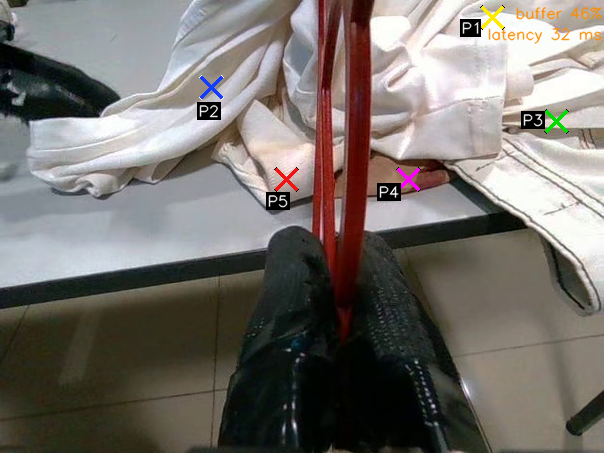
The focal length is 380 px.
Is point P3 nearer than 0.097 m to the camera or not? nope
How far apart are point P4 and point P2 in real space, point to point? 0.124 m
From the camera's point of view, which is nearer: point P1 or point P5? point P5
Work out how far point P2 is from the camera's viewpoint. 0.220 m
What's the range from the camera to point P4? 0.199 m
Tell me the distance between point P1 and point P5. 0.185 m
